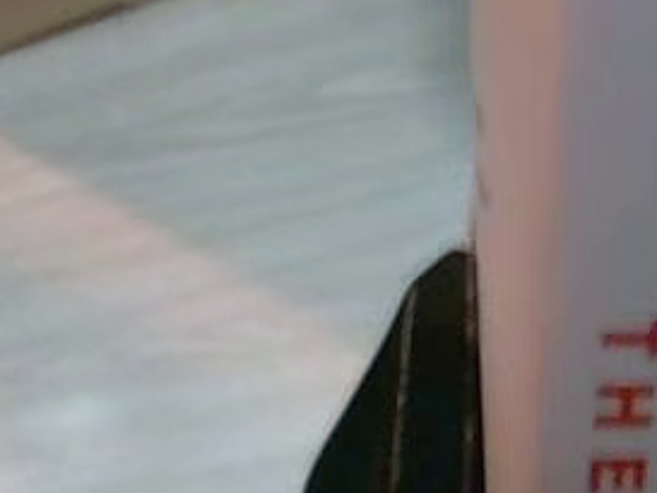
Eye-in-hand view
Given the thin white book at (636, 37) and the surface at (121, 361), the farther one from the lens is the surface at (121, 361).
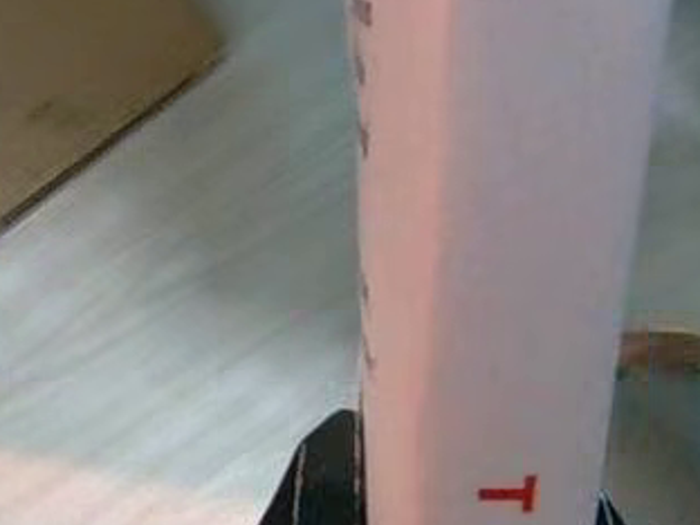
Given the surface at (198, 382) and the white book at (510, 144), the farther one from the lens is the surface at (198, 382).
